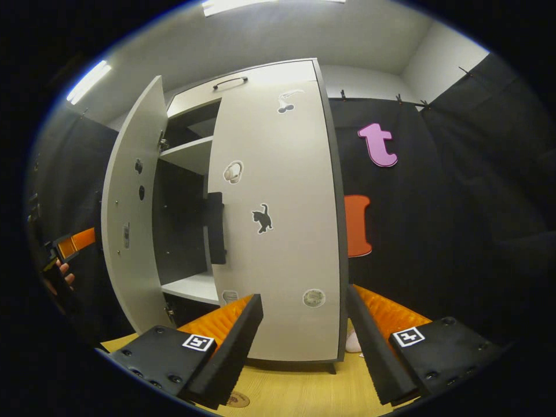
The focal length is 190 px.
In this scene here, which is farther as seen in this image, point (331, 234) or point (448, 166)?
point (448, 166)

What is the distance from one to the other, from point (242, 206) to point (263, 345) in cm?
37.2

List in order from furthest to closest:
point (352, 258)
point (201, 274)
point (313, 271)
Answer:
1. point (352, 258)
2. point (201, 274)
3. point (313, 271)

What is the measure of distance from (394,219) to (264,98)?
76.3 centimetres

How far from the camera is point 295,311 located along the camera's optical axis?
316mm

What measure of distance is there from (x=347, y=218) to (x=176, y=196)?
69.3cm

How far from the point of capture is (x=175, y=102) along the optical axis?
1.591 feet

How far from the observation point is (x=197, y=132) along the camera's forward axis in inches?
23.82

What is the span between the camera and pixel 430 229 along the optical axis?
679 mm

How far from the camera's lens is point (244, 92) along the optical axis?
15.94 inches

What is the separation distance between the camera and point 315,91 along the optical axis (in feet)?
1.179

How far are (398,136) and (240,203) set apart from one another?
899mm

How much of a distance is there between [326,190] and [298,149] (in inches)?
4.22

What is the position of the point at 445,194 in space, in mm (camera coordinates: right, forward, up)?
(855, 662, 93)

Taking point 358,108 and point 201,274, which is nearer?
point 201,274

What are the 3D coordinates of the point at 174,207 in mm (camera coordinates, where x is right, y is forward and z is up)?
(-344, 543, 7)

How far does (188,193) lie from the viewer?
625 millimetres

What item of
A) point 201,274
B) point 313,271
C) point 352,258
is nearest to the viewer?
point 313,271

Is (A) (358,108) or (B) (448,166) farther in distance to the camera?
(A) (358,108)

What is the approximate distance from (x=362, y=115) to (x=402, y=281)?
101.4 centimetres

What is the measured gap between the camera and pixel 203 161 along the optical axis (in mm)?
560

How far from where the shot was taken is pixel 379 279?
2.408 feet

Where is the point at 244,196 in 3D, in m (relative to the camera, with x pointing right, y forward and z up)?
(-0.067, 0.358, 0.026)
